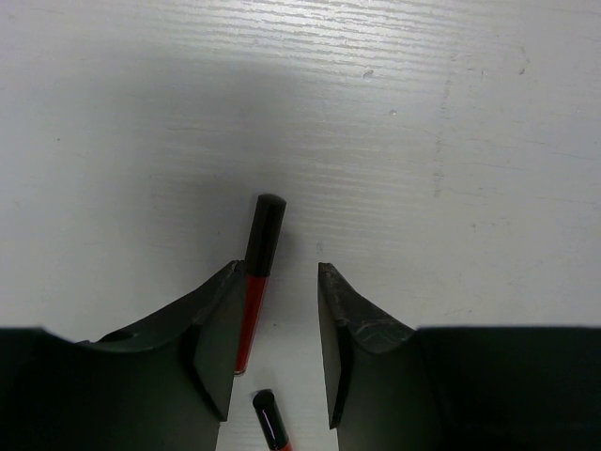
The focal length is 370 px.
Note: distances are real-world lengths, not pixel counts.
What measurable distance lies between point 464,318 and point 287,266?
0.358ft

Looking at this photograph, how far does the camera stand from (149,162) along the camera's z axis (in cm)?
16.5

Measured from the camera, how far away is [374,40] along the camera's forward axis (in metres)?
0.15

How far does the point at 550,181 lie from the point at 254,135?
147 millimetres

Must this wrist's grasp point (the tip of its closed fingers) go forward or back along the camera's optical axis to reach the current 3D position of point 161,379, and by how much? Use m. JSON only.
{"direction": "back", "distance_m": 0.089}

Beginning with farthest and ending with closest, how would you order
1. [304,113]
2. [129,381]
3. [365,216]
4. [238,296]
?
[365,216] → [304,113] → [238,296] → [129,381]

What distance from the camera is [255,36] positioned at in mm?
147

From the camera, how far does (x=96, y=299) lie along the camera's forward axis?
191mm

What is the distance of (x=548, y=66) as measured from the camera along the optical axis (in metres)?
0.16

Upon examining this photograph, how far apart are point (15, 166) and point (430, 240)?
199 millimetres

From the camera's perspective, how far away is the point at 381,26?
5.85 inches

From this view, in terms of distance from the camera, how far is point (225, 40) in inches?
5.79

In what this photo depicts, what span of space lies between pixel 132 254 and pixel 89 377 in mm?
147

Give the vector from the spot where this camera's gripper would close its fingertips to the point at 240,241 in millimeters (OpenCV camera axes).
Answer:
(-21, -10, 34)

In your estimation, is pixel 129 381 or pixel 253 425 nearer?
pixel 129 381

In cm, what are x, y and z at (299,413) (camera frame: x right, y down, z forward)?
(0.4, 11.8, 23.5)

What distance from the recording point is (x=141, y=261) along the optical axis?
0.18m

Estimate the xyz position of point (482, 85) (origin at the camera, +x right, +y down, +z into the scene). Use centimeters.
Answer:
(8.3, -6.3, 16.0)

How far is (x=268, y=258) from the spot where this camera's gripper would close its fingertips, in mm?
30

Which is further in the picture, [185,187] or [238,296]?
[185,187]

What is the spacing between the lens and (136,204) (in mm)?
172

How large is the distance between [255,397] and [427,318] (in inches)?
4.41

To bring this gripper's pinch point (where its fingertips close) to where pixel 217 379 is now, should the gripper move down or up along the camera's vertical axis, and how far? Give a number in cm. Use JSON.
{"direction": "down", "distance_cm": 2.5}

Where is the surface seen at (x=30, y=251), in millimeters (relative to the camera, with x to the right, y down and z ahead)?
(-129, 11, 178)

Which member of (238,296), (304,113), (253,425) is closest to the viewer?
(238,296)

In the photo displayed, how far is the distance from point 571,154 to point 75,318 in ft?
0.87
